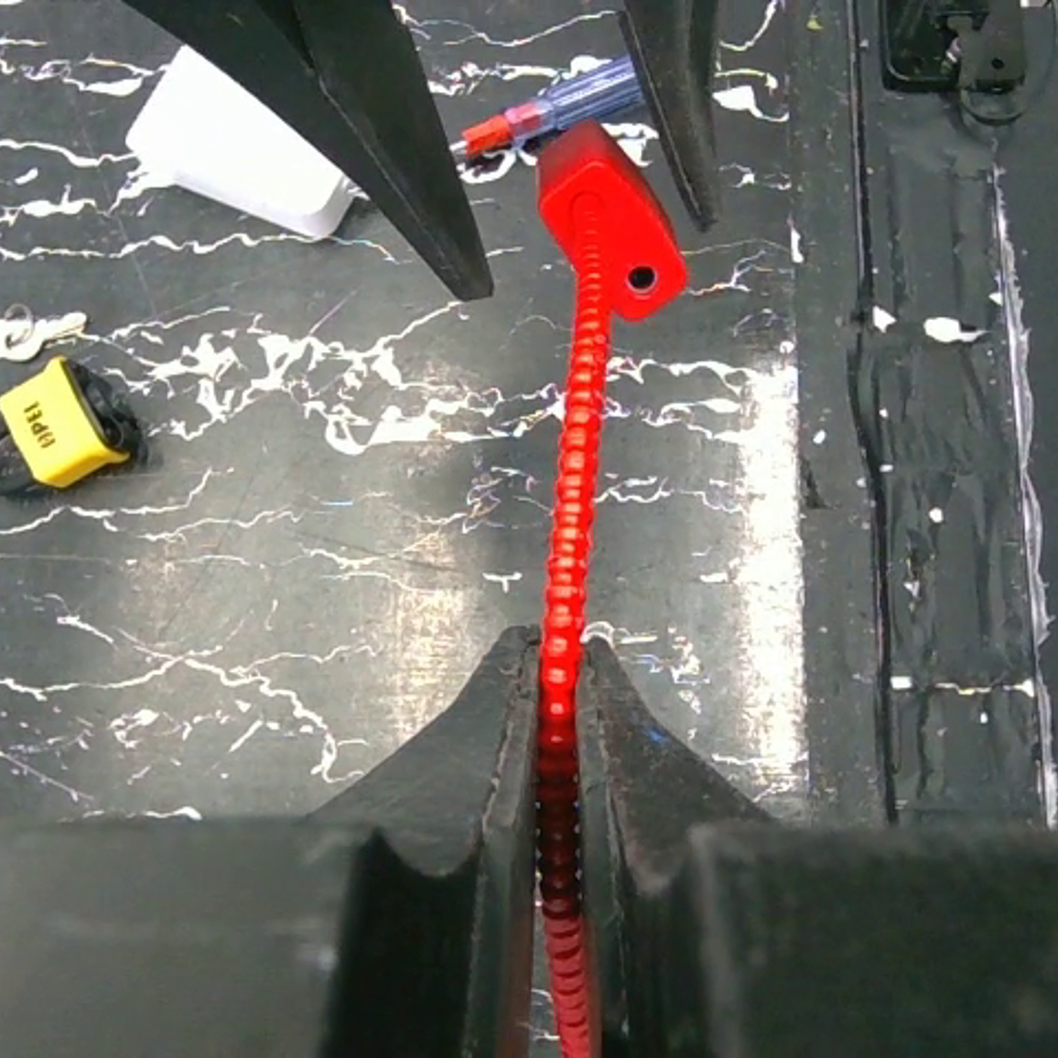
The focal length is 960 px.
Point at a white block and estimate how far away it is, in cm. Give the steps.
Position in the image: (208, 137)
Opposite edges: (152, 95), (331, 230)
Size in pixels = sqrt((331 - 152)^2 + (230 - 95)^2) = 224 px
Actual size ≈ 10.9 cm
Depth = focal length * actual size / size in pixels = 960 * 10.9 / 224 = 46.7 cm
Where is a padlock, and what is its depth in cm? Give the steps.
Position in the image: (65, 419)
Opposite edges: (13, 391), (79, 479)
Size in pixels = sqrt((79 - 13)^2 + (479 - 391)^2) = 110 px
Actual size ≈ 4.8 cm
Depth = focal length * actual size / size in pixels = 960 * 4.8 / 110 = 41.9 cm
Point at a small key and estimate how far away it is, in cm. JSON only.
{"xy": [14, 336], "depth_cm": 44.4}
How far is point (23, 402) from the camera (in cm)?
41.1
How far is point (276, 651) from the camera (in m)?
0.412
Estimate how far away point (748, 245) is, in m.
0.456
